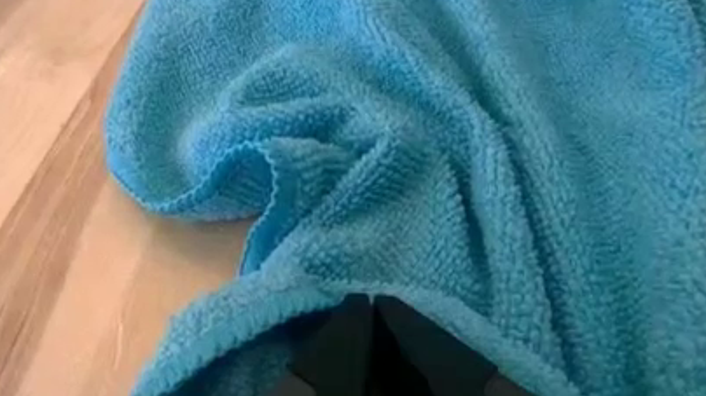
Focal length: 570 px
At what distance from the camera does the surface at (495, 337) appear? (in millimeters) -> Depth: 100 mm.
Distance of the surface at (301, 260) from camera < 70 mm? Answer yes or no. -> No.
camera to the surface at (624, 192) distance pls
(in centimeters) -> The depth is 11.9 cm.
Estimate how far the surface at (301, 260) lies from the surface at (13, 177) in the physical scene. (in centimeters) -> My estimate is 10.2 cm.
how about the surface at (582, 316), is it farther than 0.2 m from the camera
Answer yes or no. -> No.
